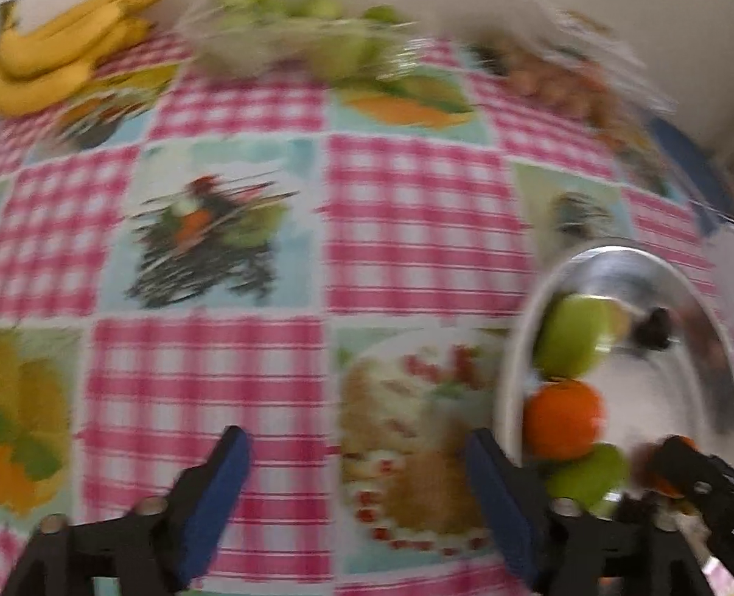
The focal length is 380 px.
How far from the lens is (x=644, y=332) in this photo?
0.201 m

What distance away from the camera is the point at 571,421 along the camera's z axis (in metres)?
0.143

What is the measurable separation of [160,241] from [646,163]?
1.454 ft

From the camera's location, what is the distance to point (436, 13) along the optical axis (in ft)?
1.018

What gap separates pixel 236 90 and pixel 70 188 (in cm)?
14.1

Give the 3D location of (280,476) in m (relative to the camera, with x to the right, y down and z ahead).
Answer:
(-0.038, 0.078, 0.147)

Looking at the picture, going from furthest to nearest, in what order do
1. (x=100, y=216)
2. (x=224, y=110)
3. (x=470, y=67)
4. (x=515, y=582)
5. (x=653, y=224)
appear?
(x=470, y=67) > (x=653, y=224) > (x=224, y=110) > (x=100, y=216) > (x=515, y=582)

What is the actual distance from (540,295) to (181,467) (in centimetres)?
18.5

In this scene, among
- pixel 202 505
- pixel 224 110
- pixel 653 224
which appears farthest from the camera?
pixel 653 224

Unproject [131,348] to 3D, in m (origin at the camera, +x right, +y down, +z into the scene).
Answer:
(-0.117, 0.023, 0.158)

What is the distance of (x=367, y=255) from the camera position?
0.649ft

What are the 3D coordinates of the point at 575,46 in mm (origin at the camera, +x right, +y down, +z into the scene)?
(172, -212, 222)

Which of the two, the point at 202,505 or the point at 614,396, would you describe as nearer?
the point at 202,505

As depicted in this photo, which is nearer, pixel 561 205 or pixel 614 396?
pixel 614 396

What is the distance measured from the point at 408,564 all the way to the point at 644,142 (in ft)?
1.565

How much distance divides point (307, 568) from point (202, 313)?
0.130 m

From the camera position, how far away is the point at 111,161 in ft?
0.658

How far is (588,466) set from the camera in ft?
0.454

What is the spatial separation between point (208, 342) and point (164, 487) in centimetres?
7.3

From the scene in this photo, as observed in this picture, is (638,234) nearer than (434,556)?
No

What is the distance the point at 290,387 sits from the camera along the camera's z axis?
16.4 centimetres

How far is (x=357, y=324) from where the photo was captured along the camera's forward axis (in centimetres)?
18.1

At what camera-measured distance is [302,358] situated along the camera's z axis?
170 millimetres
